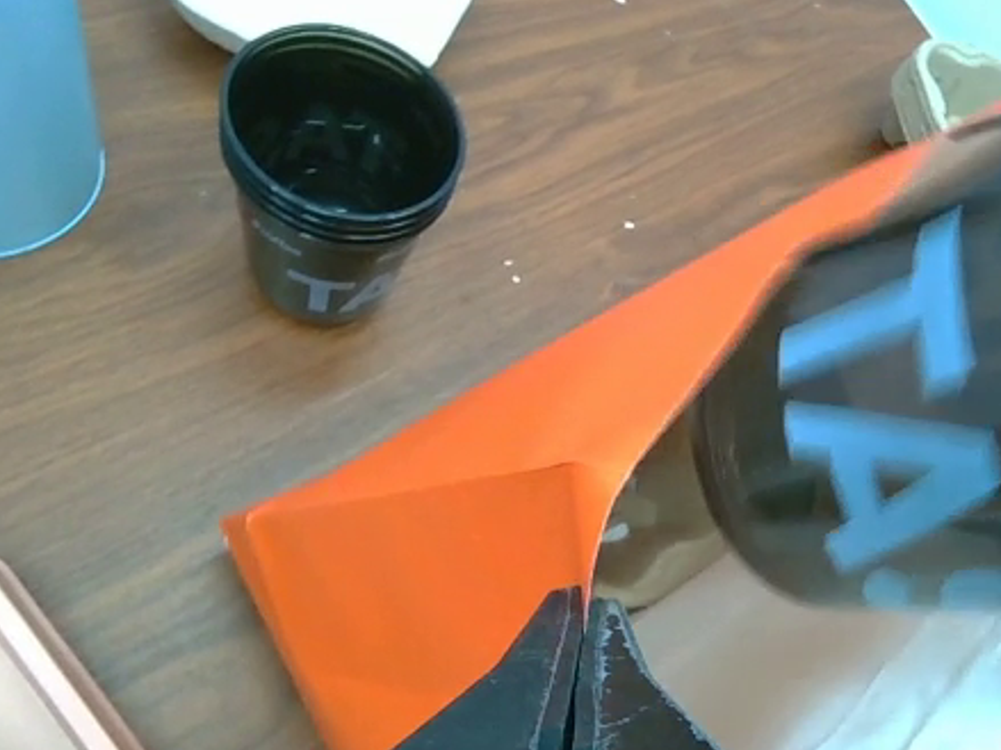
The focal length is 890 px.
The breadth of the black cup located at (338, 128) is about 8.8 cm.
